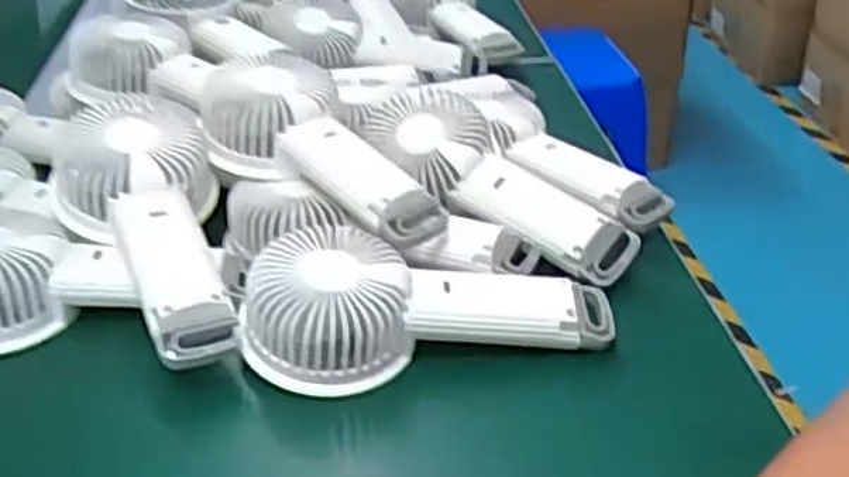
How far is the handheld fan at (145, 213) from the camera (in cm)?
47.6
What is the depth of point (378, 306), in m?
0.430
